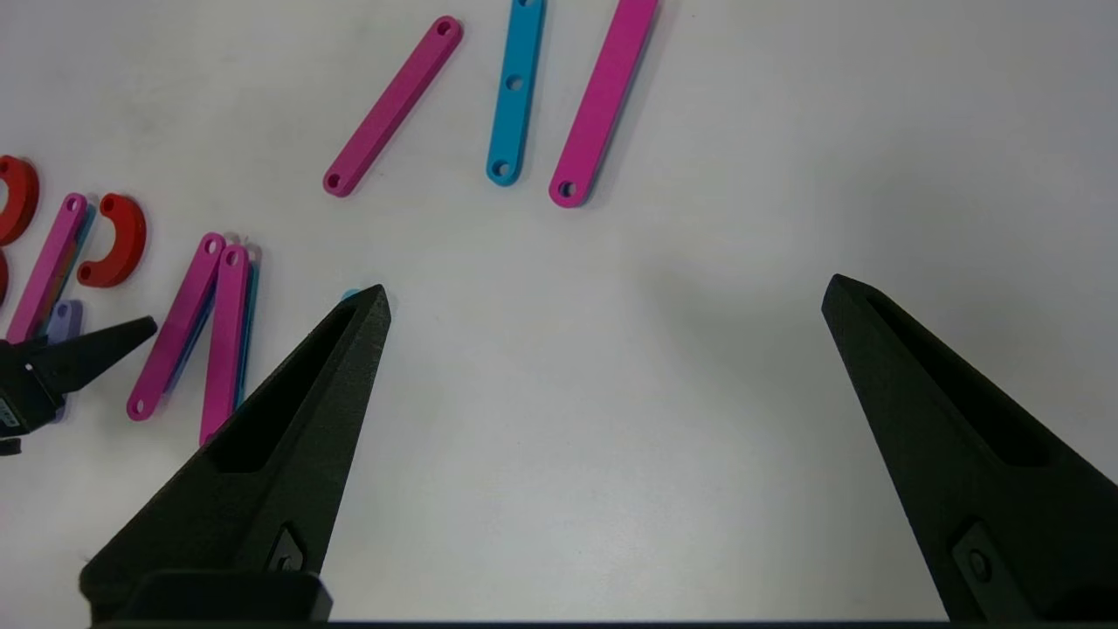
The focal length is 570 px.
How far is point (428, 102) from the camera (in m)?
0.34
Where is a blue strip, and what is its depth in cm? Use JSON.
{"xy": [507, 173], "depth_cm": 31.3}
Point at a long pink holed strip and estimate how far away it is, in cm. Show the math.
Location: (176, 330)
Endpoints: (135, 420), (220, 235)
Apparent size = sqrt((220 - 135)^2 + (420 - 235)^2) = 204 px
Actual size ≈ 13.2 cm
Depth = focal length * actual size / apparent size = 570 * 13.2 / 204 = 36.9 cm
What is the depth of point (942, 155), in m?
0.26
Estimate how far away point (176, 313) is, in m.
0.36
